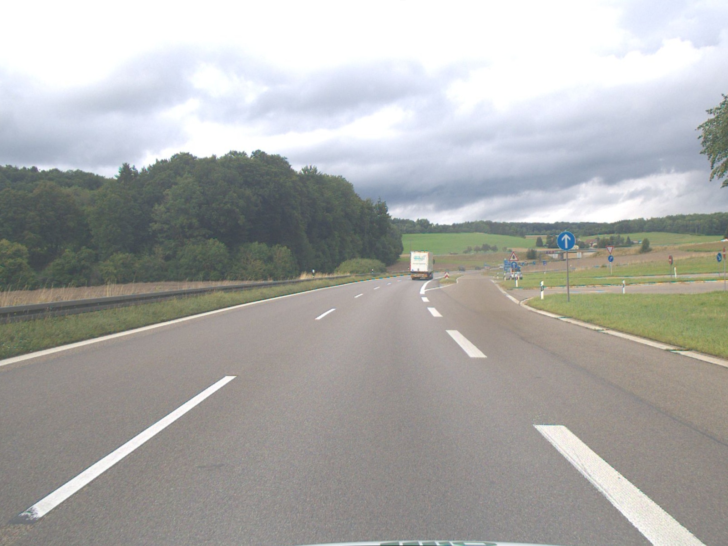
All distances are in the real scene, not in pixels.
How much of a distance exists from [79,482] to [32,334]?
31.1ft

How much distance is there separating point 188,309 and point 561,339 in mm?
12418

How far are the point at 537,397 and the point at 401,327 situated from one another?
10676 mm

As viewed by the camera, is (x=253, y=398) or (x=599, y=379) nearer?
(x=253, y=398)

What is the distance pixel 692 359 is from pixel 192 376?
829 centimetres

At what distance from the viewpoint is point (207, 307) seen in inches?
1021

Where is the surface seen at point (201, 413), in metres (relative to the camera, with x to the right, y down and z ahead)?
(-1.68, 1.39, 7.72)

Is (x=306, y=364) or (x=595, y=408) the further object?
(x=306, y=364)

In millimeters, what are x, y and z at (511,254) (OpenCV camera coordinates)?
(15320, -1820, 75621)

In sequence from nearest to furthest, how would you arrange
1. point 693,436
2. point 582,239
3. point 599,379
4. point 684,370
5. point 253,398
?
point 693,436, point 253,398, point 599,379, point 684,370, point 582,239

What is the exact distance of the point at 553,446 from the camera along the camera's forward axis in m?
6.38

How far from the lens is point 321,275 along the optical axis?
214ft

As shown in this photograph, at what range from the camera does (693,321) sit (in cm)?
1879

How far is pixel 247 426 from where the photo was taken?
7146mm

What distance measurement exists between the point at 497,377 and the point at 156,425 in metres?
5.14

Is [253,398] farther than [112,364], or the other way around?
[112,364]

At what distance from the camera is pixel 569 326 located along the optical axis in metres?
19.7

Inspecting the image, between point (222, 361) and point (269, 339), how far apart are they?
157 inches

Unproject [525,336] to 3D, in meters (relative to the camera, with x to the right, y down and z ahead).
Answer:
(3.79, 1.41, 17.11)

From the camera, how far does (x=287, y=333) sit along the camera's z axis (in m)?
17.3

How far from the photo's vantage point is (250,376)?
10.4m

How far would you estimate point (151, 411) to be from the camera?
7828 millimetres

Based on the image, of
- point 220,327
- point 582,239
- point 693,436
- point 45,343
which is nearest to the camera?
point 693,436
